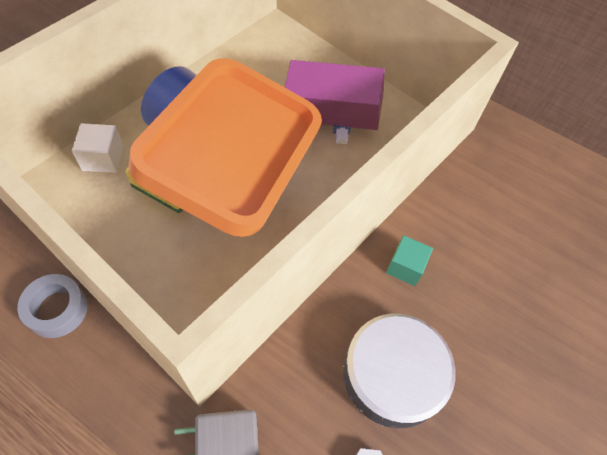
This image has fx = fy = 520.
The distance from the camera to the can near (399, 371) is 40.2 centimetres.
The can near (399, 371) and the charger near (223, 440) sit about 14.0 centimetres from each other.
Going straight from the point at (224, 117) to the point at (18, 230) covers 22.7 centimetres.
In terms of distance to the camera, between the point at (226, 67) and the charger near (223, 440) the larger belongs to the point at (226, 67).
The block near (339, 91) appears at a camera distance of 50.0 centimetres.
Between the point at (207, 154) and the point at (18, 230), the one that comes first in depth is the point at (207, 154).
